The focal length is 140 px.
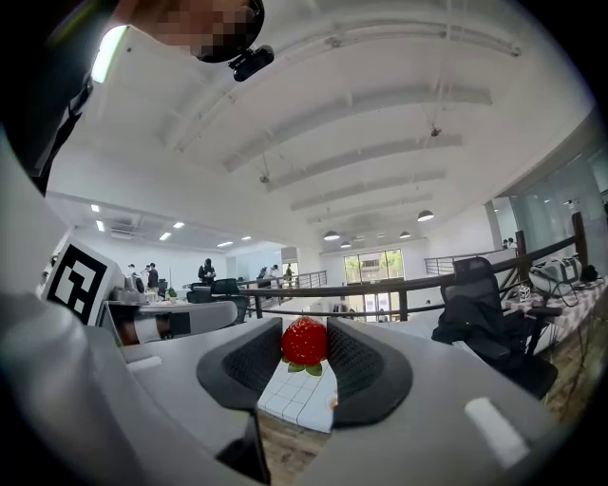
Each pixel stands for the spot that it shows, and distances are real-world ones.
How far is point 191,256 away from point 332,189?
6.733 metres

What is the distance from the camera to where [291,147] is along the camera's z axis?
270.5 cm

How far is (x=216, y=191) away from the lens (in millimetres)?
2750

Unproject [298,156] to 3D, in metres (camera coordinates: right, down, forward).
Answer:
(-0.133, -2.069, 3.010)

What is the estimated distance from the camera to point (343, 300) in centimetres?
720.8

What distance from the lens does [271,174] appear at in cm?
353.5

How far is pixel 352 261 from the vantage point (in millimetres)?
6721

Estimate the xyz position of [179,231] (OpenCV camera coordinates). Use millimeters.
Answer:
(-5010, -559, 4637)

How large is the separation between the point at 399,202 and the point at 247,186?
17.565 feet

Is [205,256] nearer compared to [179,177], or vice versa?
[179,177]

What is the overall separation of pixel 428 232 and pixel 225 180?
7594mm

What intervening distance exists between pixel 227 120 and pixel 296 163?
1.901m

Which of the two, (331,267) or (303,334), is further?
(331,267)

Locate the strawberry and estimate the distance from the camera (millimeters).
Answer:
(304, 343), 89 millimeters

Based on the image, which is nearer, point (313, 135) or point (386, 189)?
point (313, 135)

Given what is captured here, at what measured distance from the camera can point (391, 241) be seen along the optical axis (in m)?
5.913

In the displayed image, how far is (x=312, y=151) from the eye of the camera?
2895 millimetres

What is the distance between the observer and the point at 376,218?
19.479ft
